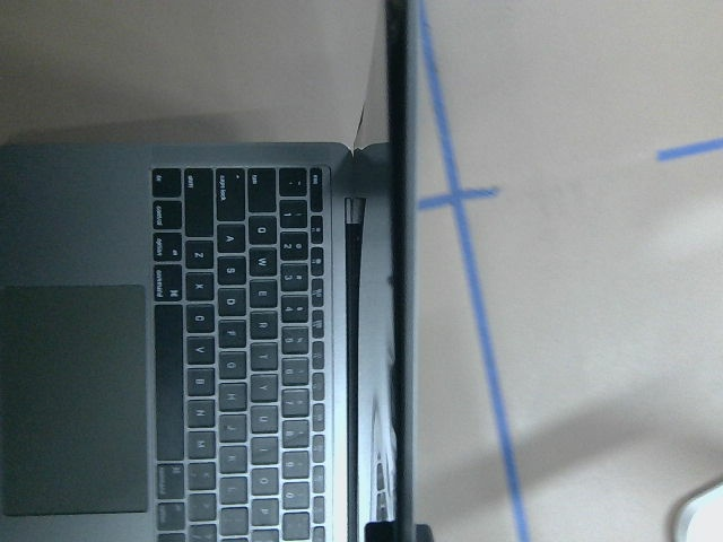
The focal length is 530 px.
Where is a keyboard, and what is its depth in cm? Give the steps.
Position in the image: (242, 298)
Edge pixels: (155, 355), (329, 353)
Span in pixels = sqrt((329 - 155)**2 + (355 - 353)**2) = 174 px
Actual span ~ 9.2 cm
Distance = focal length * actual span / span in pixels = 530 * 9.2 / 174 = 28.0 cm
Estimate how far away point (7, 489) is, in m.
0.268
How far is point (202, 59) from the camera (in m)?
0.353
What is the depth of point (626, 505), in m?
0.452
